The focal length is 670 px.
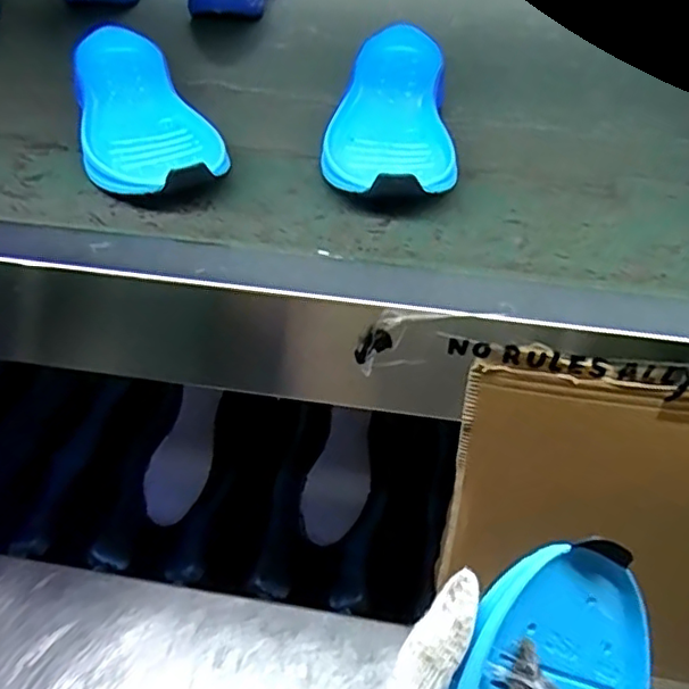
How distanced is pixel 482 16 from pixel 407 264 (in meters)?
0.47

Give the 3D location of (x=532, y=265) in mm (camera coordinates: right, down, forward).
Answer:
(118, -50, 420)

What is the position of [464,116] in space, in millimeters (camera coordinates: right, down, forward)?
(102, -194, 571)

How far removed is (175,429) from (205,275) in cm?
49.2

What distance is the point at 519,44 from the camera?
27.42 inches

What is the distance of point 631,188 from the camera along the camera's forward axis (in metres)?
0.49

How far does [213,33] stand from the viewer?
2.471ft

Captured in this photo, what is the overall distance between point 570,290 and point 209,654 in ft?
1.63

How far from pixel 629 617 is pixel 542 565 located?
0.170ft

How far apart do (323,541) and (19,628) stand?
1.090ft

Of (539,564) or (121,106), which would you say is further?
(121,106)

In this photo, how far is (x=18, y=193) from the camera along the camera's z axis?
1.564 feet

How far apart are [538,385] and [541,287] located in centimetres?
5.9

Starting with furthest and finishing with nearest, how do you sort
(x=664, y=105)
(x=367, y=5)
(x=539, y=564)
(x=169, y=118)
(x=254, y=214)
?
(x=367, y=5) → (x=664, y=105) → (x=169, y=118) → (x=254, y=214) → (x=539, y=564)

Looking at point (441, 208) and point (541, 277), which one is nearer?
point (541, 277)

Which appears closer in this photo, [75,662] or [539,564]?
[539,564]

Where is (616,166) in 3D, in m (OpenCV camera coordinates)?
(0.208, -0.136, 0.512)

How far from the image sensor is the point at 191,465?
841 mm

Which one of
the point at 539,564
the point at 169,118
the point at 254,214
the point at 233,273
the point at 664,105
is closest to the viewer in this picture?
the point at 539,564

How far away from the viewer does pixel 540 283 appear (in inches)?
15.93

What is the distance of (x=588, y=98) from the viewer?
23.82 inches

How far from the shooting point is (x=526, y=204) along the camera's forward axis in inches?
18.53

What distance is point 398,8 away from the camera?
751 mm
